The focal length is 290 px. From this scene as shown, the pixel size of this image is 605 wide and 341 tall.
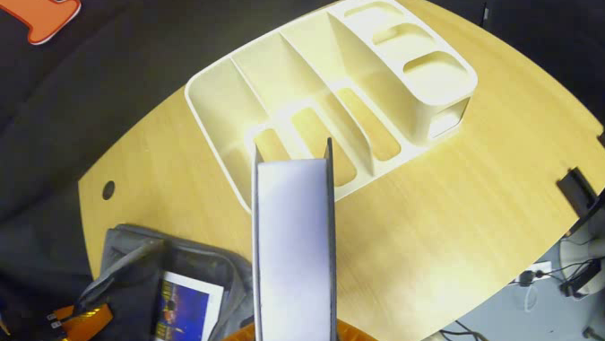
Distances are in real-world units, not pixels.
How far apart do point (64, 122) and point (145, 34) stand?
29.1cm

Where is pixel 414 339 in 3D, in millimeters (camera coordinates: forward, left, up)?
(299, -155, -247)

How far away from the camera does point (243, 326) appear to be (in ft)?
1.145

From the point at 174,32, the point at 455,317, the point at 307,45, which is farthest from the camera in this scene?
the point at 174,32

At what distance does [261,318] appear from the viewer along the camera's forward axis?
4.13 inches

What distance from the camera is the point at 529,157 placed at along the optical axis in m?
0.343

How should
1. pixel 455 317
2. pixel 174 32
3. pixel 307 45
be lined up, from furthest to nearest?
pixel 174 32 → pixel 307 45 → pixel 455 317

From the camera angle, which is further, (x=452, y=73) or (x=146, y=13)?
(x=146, y=13)

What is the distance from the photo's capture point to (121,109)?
0.576m

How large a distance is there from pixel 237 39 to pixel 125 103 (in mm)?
310

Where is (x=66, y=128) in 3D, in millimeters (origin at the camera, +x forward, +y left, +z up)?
(497, 541, 138)

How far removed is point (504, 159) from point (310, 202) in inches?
15.12

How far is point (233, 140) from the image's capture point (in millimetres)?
433

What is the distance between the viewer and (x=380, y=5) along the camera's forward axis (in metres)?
0.338

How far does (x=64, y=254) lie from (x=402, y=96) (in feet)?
3.036

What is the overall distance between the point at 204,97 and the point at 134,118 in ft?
1.260

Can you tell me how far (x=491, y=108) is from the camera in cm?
39.2

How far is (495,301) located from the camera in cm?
79.1

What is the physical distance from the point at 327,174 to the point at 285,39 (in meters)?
0.318

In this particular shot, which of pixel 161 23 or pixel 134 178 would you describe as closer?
pixel 161 23

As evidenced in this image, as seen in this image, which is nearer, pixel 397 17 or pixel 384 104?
pixel 397 17

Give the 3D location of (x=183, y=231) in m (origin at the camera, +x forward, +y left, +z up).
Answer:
(0.478, 0.216, -0.120)

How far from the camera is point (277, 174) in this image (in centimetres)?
12.5
